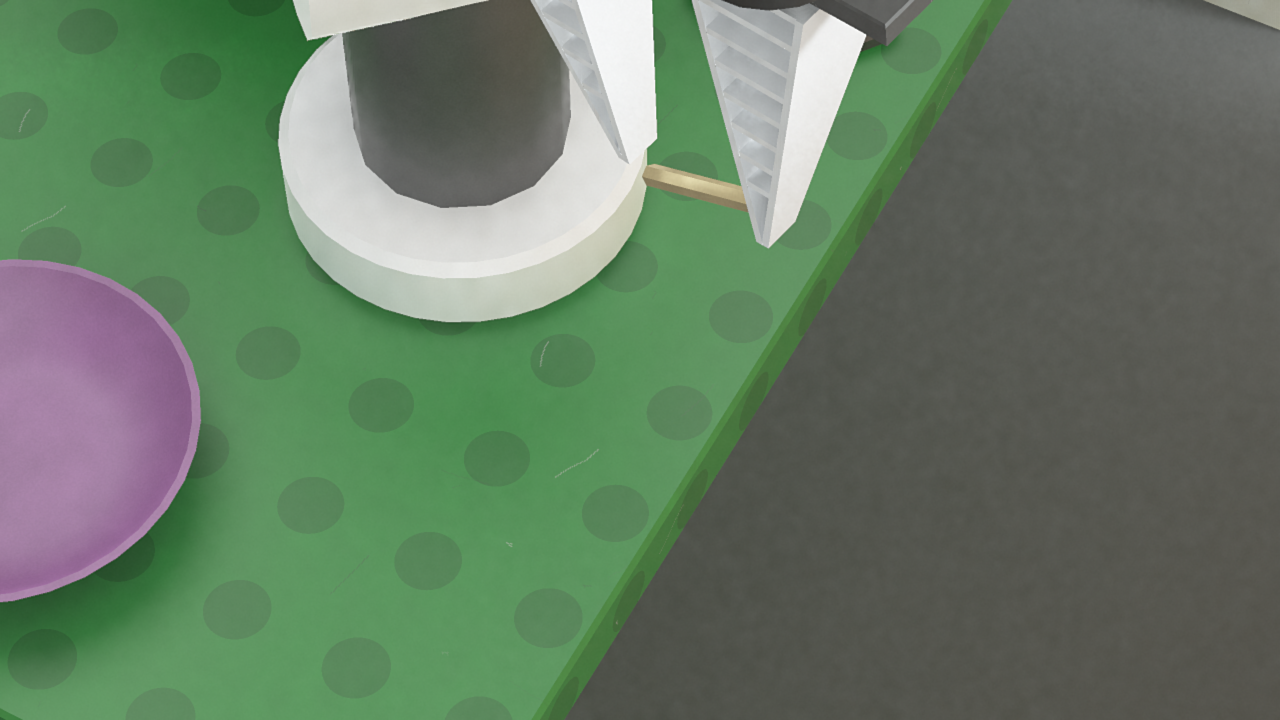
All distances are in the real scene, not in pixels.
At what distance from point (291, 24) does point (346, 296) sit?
13.3 cm

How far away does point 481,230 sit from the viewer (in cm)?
112.1

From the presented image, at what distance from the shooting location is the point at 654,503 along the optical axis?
1097 millimetres

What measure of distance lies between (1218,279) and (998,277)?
13.5 centimetres

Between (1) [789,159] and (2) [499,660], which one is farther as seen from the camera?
(2) [499,660]

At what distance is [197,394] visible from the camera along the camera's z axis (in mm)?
1091

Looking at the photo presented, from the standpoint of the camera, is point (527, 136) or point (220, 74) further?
point (220, 74)

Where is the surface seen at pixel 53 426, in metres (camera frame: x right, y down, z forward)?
(-0.208, 0.024, 1.111)

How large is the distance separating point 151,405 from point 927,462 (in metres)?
0.815

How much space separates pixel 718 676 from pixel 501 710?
72.2 cm

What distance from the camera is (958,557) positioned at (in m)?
1.808

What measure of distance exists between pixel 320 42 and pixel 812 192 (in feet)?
0.665

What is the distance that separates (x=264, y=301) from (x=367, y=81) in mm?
104

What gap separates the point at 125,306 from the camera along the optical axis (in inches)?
43.94

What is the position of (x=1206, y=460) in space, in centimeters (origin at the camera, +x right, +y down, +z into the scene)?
(33.4, 5.9, 184.5)

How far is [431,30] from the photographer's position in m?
1.045

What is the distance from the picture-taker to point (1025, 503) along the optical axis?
182.9 cm

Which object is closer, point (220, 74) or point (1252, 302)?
point (220, 74)

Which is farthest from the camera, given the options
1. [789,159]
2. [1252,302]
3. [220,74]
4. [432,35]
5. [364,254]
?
[1252,302]

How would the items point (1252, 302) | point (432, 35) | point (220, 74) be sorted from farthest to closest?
1. point (1252, 302)
2. point (220, 74)
3. point (432, 35)

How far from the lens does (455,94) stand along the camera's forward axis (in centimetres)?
107.4

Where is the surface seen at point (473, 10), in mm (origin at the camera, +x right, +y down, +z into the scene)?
(-55, -116, 1039)

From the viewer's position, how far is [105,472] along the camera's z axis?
110.0 cm
